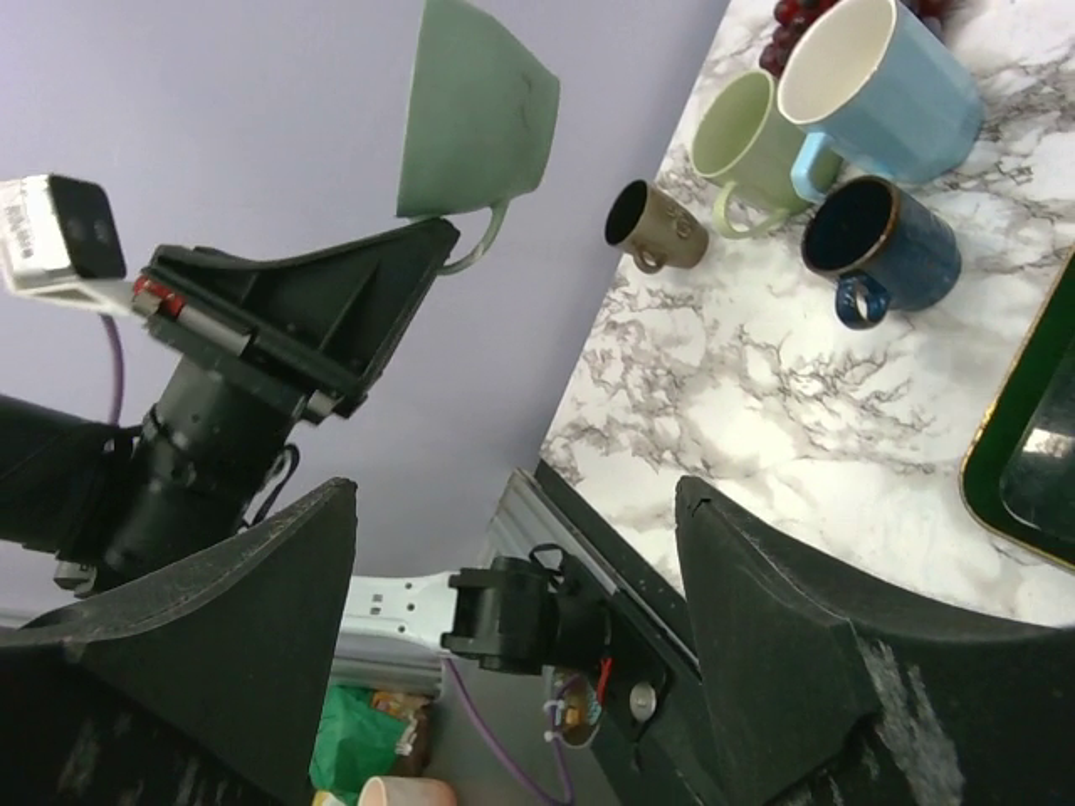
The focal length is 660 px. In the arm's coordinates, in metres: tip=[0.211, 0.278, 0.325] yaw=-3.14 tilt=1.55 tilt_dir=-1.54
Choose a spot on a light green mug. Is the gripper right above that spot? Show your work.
Light green mug: at (482, 96)
Spot straight below the gripper: right of the image
Offset right in the image ~ -0.003 m
Offset up in the image ~ 0.168 m
Image right, in the arm's axes = (cos(yaw), sin(yaw)) = (cos(-3.14), sin(-3.14)) = (-1.000, -0.002)
Image up, in the arm's axes = (-sin(yaw), cos(yaw)) = (0.002, -1.000)
Move = offset right * image right + offset up * image up = -0.003 * (-1.000, -0.002) + 0.168 * (0.002, -1.000) = (0.003, -0.168) m
New position = tip + move = (0.211, 0.278) + (0.003, -0.168) = (0.214, 0.110) m
Distance to move = sqrt(0.003**2 + (-0.168)**2) = 0.168 m
Lined up (within 0.02 m)? 0.168 >= 0.02, so no
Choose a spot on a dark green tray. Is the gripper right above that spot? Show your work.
Dark green tray: at (1043, 351)
Spot straight below the gripper: right of the image
Offset right in the image ~ 0.044 m, ignoring height (the point only appears left of the landing spot because of the viewpoint)
Offset up in the image ~ 0.151 m
Image right, in the arm's axes = (cos(yaw), sin(yaw)) = (cos(-3.14), sin(-3.14)) = (-1.000, -0.002)
Image up, in the arm's axes = (-sin(yaw), cos(yaw)) = (0.002, -1.000)
Move = offset right * image right + offset up * image up = 0.044 * (-1.000, -0.002) + 0.151 * (0.002, -1.000) = (-0.044, -0.151) m
New position = tip + move = (0.211, 0.278) + (-0.044, -0.151) = (0.167, 0.127) m
Distance to move = sqrt((-0.044)**2 + (-0.151)**2) = 0.157 m
Lined up (within 0.02 m)? 0.157 >= 0.02, so no
